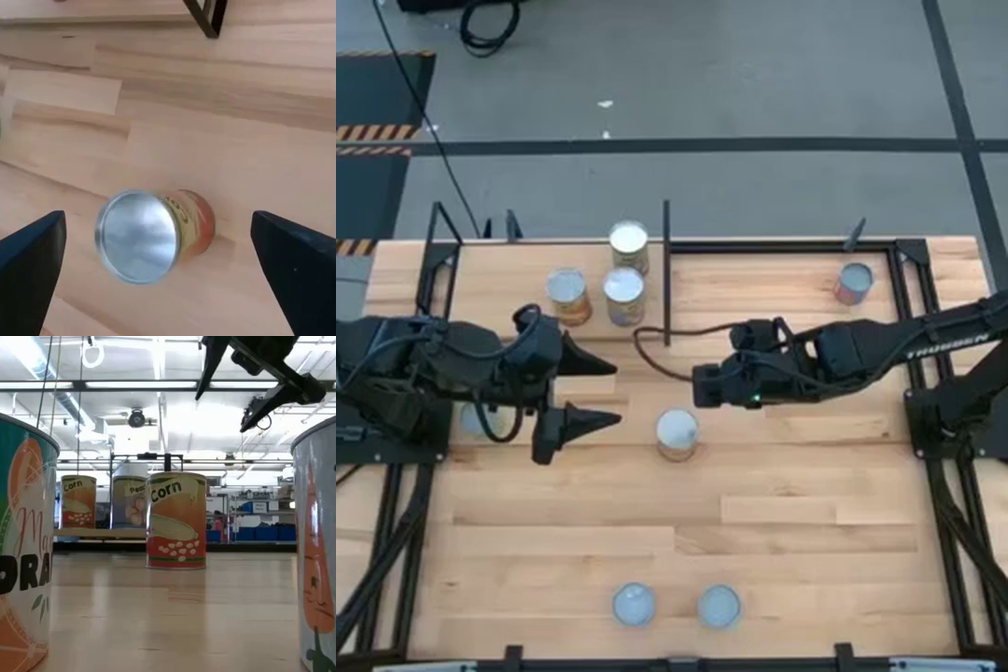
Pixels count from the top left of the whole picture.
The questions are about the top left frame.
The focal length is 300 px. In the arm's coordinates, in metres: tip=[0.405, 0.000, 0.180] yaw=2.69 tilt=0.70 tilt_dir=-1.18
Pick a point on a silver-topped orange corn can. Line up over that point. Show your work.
Silver-topped orange corn can: pixel (150, 232)
Spot straight below the gripper: (259, 205)
Offset right in the image ≈ -0.056 m
Offset up in the image ≈ -0.017 m
Image right, in the arm's axes = (cos(yaw), sin(yaw)) = (cos(2.69), sin(2.69)) = (-0.900, 0.436)
Image up, in the arm's axes = (-sin(yaw), cos(yaw)) = (-0.436, -0.900)
Move = offset right × image right + offset up × image up = -0.056 × (-0.900, 0.436) + (-0.017) × (-0.436, -0.900) = (0.058, -0.009) m
New position = tip + move = (0.405, 0.000) + (0.058, -0.009) = (0.463, -0.009) m
Distance to move = √(0.058² + (-0.009)²) = 0.059 m
Lined up to begin with (within 0.02 m)? 0.059 ≥ 0.02, so no
